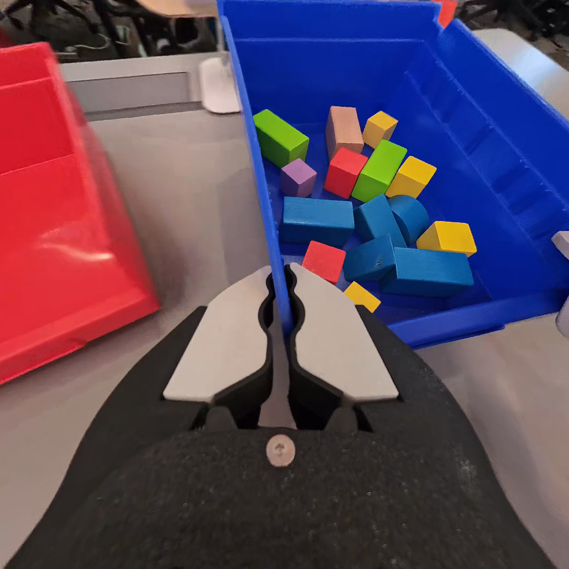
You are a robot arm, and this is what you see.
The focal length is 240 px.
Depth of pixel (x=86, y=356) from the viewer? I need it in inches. About 8.3 inches.
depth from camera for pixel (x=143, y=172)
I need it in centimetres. About 31.2 centimetres.
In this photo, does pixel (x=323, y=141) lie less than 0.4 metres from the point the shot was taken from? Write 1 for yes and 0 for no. 1
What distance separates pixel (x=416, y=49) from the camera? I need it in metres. About 0.247 metres.
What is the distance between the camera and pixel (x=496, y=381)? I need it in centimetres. About 21.0 centimetres.
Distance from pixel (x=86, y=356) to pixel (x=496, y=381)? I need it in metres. About 0.362 metres.
